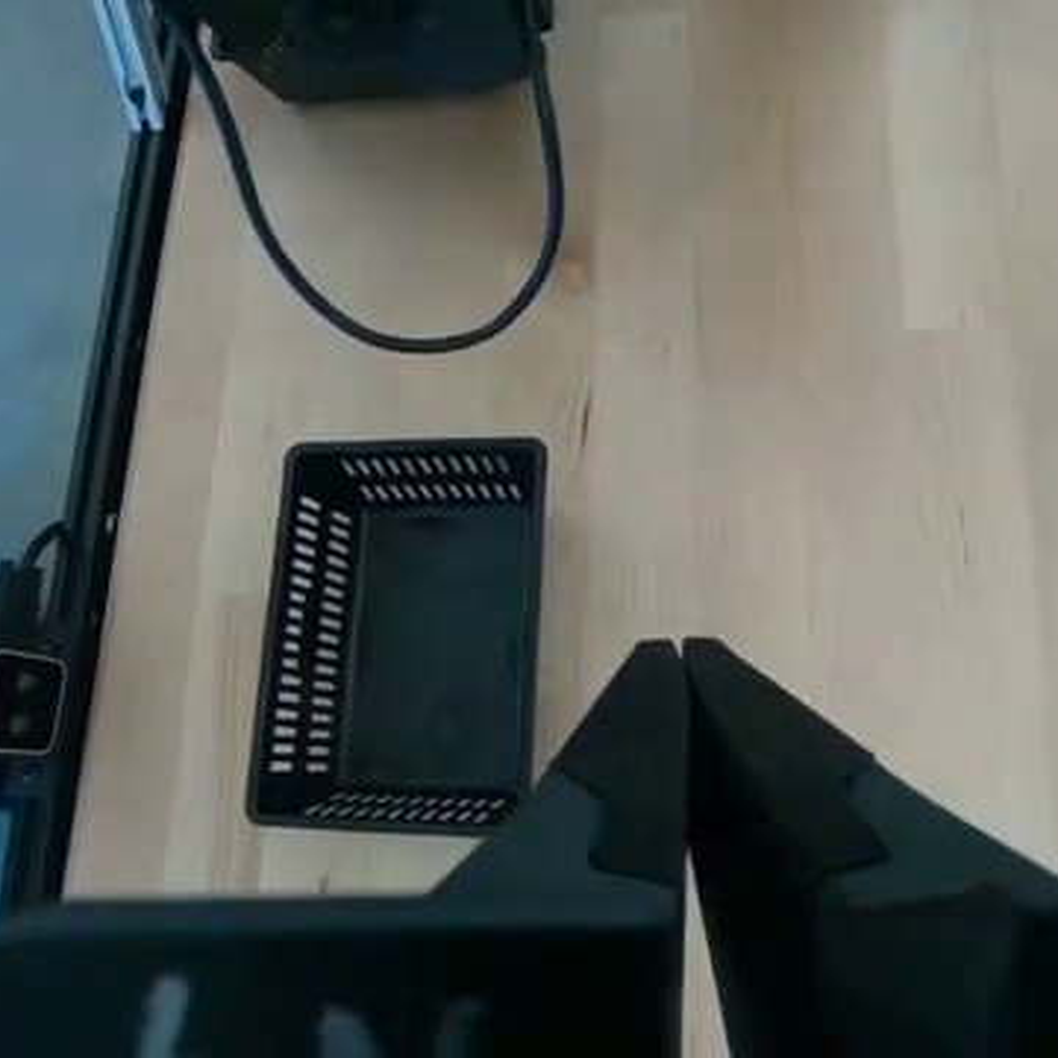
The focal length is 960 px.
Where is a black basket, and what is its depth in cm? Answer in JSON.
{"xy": [395, 721], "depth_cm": 42.7}
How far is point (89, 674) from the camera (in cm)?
45.8
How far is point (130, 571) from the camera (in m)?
0.470
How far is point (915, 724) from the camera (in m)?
0.391
